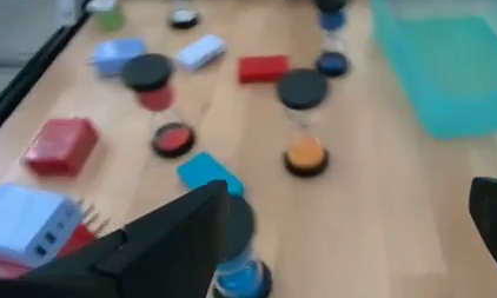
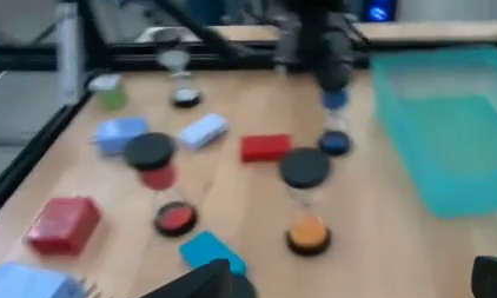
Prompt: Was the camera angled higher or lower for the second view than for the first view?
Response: higher

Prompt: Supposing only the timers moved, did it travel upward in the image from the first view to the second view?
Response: no

